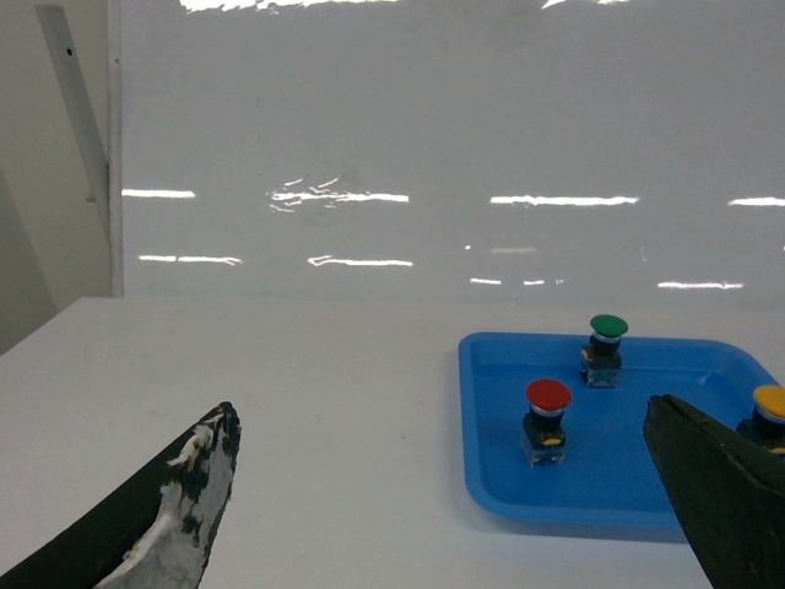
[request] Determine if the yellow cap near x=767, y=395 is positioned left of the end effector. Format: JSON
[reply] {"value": false}
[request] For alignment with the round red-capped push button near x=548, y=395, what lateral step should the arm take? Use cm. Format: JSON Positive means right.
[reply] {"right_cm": 12.0}
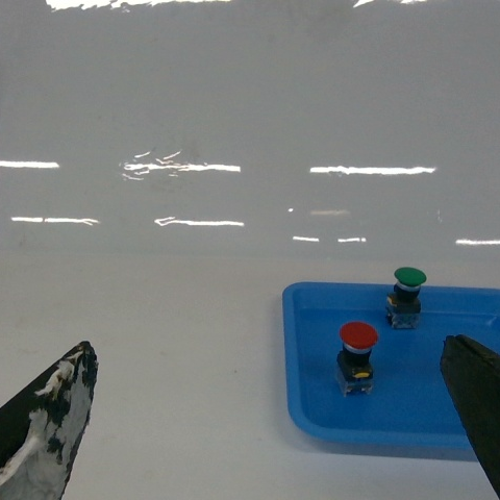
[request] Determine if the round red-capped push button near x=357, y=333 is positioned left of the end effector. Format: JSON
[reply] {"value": false}
